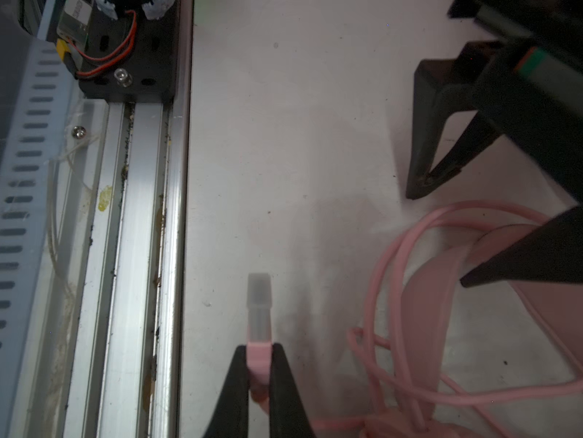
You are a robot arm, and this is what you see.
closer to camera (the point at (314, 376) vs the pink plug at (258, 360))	The pink plug at (258, 360).
